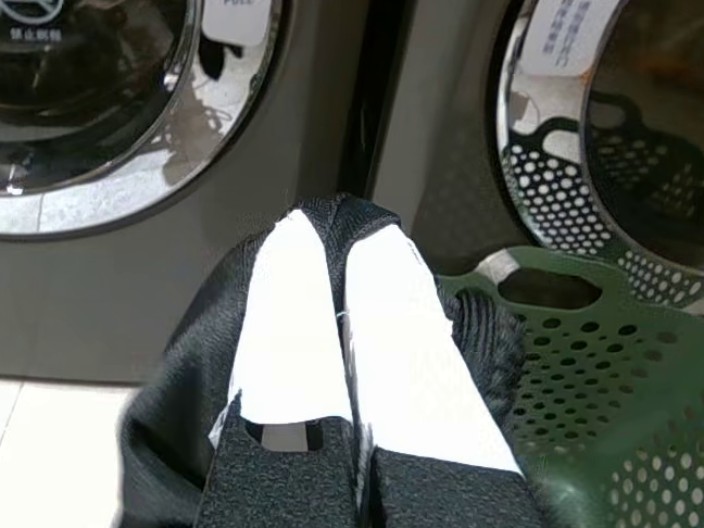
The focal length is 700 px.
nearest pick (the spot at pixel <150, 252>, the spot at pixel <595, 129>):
the spot at pixel <595, 129>
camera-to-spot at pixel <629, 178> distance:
63 centimeters
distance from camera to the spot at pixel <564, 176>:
62 centimeters
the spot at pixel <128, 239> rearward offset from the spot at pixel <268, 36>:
15 centimeters
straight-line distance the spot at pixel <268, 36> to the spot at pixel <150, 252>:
28 centimeters
